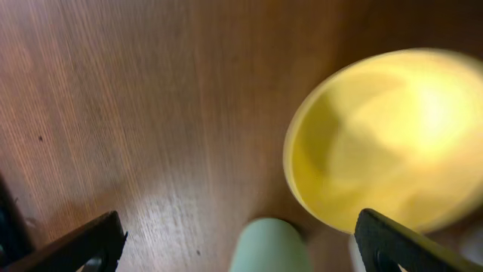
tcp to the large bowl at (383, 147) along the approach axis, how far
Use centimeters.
9.5

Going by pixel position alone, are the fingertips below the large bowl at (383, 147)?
yes

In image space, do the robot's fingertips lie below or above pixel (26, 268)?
above

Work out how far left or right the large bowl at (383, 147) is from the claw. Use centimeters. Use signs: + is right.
+10.9

